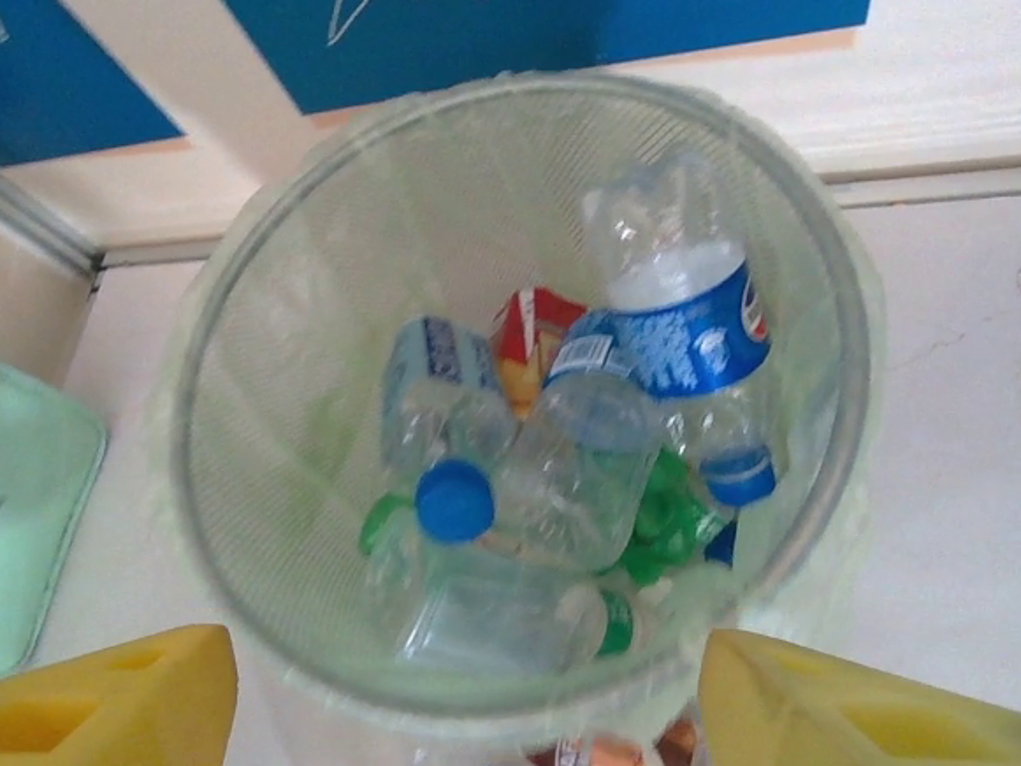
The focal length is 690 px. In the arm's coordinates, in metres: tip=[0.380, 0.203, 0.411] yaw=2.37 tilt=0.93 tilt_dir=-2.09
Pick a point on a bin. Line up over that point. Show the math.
Bin: pixel (227, 345)
Going straight down, the gripper lands at: (597, 693)
Error right in the image ≈ -0.157 m
Error up in the image ≈ 0.149 m
Image right, in the arm's axes = (cos(yaw), sin(yaw)) = (cos(2.37), sin(2.37)) = (-0.717, 0.697)
Image up, in the arm's axes = (-sin(yaw), cos(yaw)) = (-0.697, -0.717)
Move = error right * image right + error up * image up = -0.157 * (-0.717, 0.697) + 0.149 * (-0.697, -0.717) = (0.009, -0.216) m
Target = tip + move = (0.380, 0.203) + (0.009, -0.216) = (0.389, -0.013) m
Length of the move = sqrt(0.009^2 + (-0.216)^2) = 0.216 m
Lined up before moving (within 0.02 m)? 0.216 >= 0.02, so no
